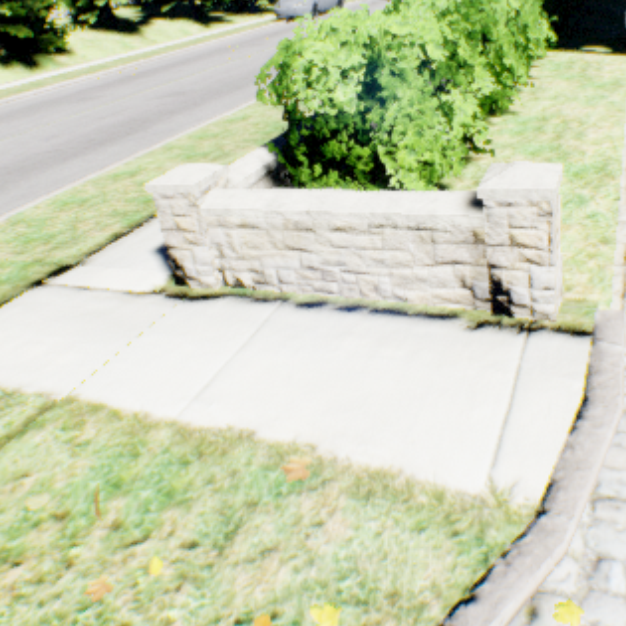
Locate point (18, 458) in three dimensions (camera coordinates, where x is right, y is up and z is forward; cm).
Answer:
(-152, -71, 372)

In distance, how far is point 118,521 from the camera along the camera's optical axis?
3.20 m

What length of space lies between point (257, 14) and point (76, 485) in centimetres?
3592

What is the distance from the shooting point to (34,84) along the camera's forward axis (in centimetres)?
1893

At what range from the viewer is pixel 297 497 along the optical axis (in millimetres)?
3096

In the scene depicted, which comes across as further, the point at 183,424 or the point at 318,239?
the point at 318,239

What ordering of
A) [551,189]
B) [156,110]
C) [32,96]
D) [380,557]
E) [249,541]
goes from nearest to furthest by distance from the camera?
[380,557] → [249,541] → [551,189] → [156,110] → [32,96]

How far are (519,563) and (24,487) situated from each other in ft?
7.81

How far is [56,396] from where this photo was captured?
13.7 feet

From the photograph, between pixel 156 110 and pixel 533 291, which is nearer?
pixel 533 291

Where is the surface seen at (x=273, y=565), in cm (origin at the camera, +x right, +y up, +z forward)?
(-14, -96, 282)

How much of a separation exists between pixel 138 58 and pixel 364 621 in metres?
22.5

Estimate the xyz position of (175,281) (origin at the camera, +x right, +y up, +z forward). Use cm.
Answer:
(-106, 30, 518)

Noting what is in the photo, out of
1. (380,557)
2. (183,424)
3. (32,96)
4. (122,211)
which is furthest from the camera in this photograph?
(32,96)

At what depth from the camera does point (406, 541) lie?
278cm

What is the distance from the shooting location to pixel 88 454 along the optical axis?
3644mm

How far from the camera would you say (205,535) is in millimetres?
3024

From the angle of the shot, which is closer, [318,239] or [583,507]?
[583,507]

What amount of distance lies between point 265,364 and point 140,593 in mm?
1475

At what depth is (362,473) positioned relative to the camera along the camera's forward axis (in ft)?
10.3

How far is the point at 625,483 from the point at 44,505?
105 inches

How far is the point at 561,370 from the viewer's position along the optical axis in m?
3.48

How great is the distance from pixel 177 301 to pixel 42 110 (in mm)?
12157
